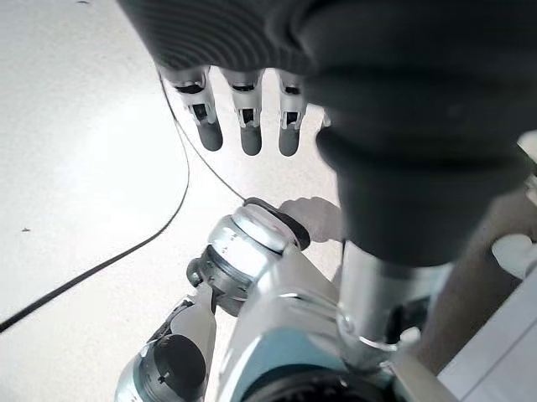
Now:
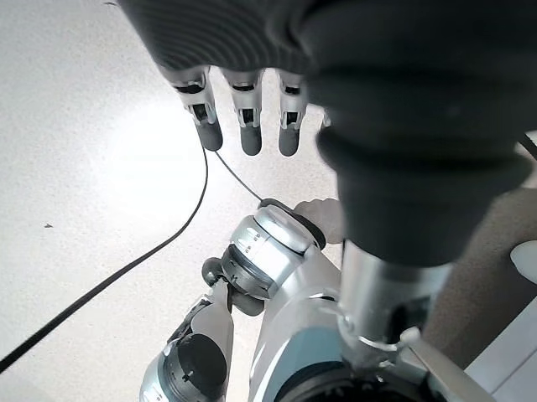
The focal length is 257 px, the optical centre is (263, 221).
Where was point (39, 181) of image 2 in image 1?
[16, 184]
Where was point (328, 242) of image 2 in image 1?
[313, 241]
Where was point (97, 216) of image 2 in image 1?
[76, 219]
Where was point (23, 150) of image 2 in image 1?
out of view
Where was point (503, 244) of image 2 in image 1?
[484, 239]
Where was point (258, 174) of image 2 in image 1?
[240, 173]
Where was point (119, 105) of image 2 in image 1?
[95, 105]
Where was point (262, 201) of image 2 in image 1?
[245, 200]
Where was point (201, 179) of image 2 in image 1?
[183, 179]
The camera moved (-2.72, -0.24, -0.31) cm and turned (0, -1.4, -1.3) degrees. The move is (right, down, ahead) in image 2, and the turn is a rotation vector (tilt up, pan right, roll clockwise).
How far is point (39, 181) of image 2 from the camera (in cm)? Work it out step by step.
In image 1: (16, 184)
Lens distortion: too large to triangulate
Estimated depth ≈ 68.6 cm
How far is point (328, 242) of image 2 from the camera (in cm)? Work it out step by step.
In image 1: (313, 241)
Lens distortion: small
With the camera's turn undone = (313, 241) rotated by (0, 1.4, 1.3) degrees = (319, 242)
Shift in x = 319 - 328 = -9 px, too small to triangulate
Estimated depth ≈ 67.4 cm
